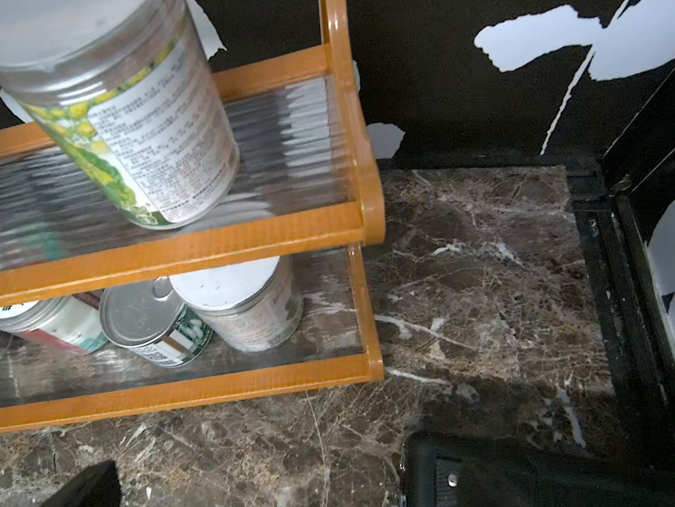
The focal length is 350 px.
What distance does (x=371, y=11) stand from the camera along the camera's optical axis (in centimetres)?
30.6

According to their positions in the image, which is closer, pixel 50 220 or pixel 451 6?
pixel 50 220

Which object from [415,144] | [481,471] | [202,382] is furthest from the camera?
[415,144]

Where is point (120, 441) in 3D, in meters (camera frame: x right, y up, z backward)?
(-0.195, -0.157, -0.280)

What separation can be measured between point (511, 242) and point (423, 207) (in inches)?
3.28

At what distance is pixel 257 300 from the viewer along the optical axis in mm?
223

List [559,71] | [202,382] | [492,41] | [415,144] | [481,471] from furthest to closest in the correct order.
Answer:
[415,144] > [559,71] > [492,41] > [202,382] > [481,471]

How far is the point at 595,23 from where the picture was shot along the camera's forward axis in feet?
1.040

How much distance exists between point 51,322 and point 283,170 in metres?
0.227

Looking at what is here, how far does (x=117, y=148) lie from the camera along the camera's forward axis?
140 mm

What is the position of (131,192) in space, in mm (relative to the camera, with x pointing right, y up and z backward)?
(-103, 28, -163)

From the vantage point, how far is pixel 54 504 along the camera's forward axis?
6.3cm

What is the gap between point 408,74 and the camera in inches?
13.77

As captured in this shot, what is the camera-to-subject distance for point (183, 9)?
0.455 feet

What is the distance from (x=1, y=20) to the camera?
0.400 ft

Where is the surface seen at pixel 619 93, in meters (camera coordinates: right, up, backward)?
(0.244, 0.131, -0.366)

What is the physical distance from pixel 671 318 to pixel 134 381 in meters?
0.494

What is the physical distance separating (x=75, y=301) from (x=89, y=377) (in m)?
0.092

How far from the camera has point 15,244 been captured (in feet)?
0.625

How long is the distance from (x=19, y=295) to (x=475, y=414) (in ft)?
1.056

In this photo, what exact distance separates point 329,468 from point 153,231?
0.701 feet

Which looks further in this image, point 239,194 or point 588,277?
point 588,277

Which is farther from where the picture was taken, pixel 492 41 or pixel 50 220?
pixel 492 41
